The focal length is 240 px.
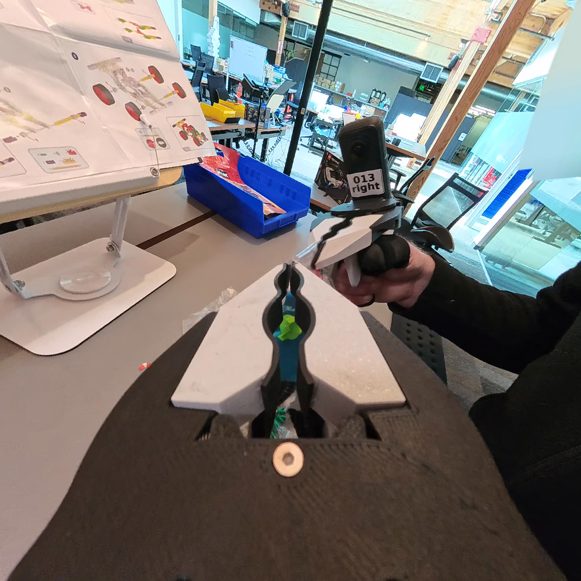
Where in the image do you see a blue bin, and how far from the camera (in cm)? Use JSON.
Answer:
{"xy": [251, 201], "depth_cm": 54.8}

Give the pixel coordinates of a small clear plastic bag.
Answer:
(211, 308)

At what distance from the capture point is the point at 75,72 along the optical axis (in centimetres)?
28.9

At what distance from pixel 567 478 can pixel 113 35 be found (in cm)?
66.8

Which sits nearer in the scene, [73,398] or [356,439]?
[356,439]

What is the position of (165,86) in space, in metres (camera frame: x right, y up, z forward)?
(-0.195, 0.318, 0.380)

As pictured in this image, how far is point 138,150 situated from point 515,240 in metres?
4.802

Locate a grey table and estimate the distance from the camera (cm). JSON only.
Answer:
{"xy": [220, 260], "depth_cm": 51.0}

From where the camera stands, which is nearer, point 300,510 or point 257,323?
point 300,510

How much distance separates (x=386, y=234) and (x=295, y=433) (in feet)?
0.847

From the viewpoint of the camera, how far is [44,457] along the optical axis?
23.1 cm

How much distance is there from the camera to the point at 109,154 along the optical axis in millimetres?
305

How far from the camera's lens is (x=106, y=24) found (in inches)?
12.47

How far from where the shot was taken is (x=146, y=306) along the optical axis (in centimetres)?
38.2

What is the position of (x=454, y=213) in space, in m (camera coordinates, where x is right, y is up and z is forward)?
(1.458, 0.686, 2.172)

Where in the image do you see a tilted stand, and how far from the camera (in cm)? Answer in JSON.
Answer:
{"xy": [85, 283], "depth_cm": 37.0}

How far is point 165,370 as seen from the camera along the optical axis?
0.236 ft

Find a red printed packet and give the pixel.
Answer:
(232, 176)

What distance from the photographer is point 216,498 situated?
0.044 m

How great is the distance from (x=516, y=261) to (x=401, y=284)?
4.681 m

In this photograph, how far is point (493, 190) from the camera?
14.065 ft
